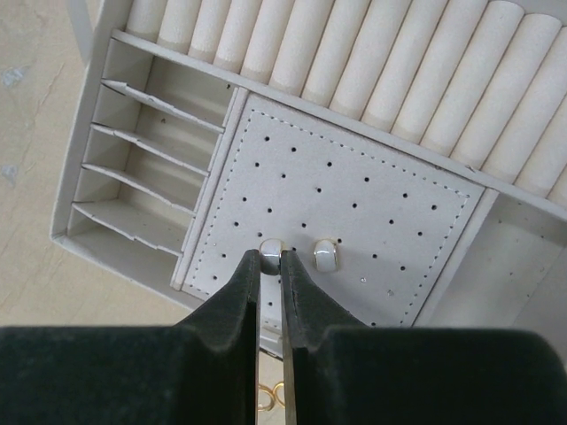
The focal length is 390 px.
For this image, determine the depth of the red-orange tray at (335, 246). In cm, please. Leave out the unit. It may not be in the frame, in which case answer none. none
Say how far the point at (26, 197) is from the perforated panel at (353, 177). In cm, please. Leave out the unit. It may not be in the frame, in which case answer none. 25.3
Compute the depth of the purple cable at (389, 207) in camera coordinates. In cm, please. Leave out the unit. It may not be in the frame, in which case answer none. none
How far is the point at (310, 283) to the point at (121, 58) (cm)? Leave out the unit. 13.6
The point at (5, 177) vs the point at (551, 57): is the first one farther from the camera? yes
